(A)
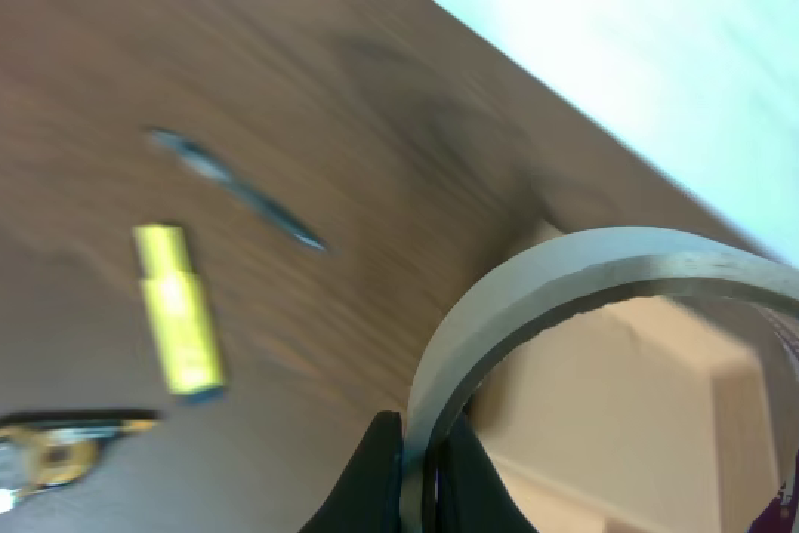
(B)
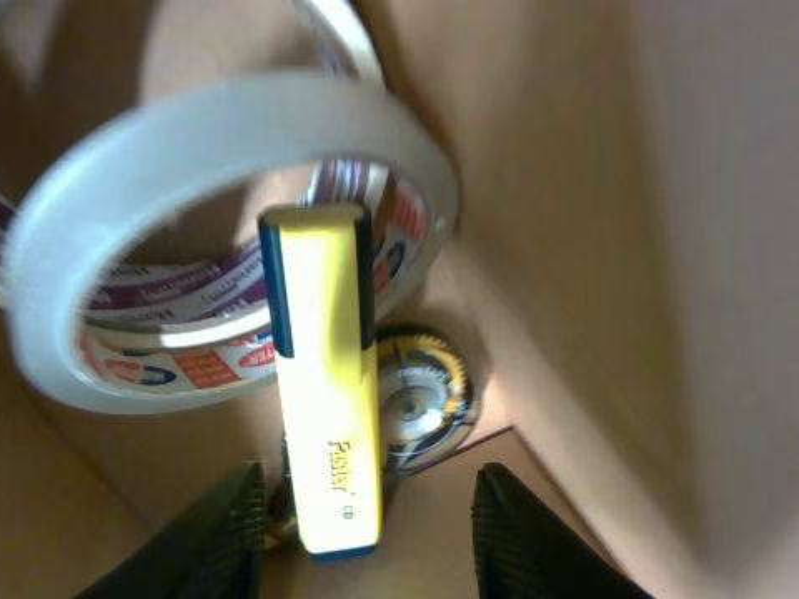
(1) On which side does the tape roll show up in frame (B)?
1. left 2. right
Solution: 1
